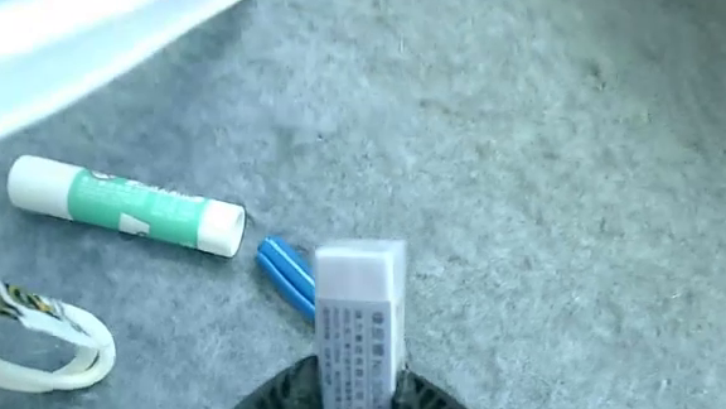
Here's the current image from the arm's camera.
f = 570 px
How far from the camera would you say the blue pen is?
Close to 21.3 centimetres.
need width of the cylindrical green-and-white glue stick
Somewhere near 1.9 centimetres.
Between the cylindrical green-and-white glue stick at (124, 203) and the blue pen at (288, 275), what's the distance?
I'd say 6.2 centimetres.
